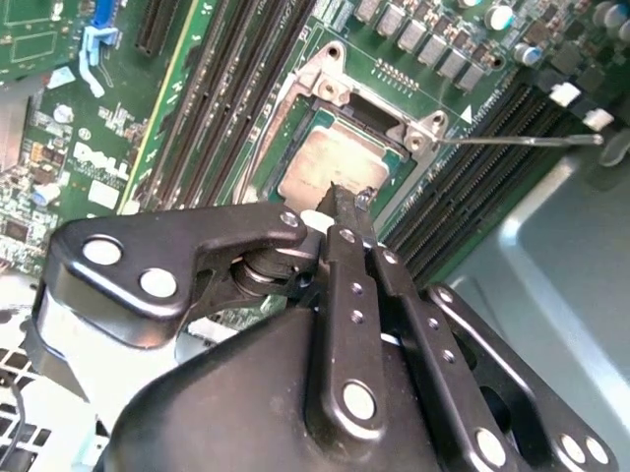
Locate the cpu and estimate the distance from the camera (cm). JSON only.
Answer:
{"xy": [324, 166], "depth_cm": 18.0}

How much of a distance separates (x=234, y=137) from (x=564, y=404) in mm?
155

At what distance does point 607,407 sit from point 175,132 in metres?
0.196

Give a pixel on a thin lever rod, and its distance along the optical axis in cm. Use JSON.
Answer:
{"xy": [522, 140], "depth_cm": 13.3}

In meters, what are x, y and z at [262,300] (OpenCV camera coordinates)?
(-0.015, 0.019, 0.110)

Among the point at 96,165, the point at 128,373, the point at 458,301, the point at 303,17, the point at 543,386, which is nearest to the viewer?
the point at 128,373

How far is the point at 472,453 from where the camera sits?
6.3cm

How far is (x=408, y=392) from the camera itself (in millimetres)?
78

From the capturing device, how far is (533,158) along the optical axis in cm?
18.6

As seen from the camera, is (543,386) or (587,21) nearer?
(543,386)

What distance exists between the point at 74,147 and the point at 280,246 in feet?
0.454

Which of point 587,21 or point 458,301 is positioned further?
point 587,21

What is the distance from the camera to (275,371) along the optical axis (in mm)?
67

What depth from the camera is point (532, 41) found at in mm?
158

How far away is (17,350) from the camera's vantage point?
251 mm

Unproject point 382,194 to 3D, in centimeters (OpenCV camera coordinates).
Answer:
(3.5, -2.0, 19.7)

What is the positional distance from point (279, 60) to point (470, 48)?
7.9 centimetres

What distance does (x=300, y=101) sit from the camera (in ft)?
0.563

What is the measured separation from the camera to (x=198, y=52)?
0.515ft
